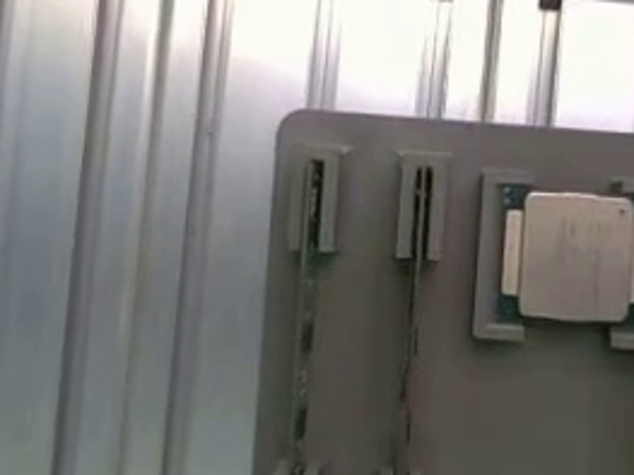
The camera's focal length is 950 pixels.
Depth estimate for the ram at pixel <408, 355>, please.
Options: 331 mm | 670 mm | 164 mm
331 mm
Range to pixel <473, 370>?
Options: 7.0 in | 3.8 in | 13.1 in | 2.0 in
13.1 in
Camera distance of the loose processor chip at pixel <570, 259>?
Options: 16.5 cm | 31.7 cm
31.7 cm
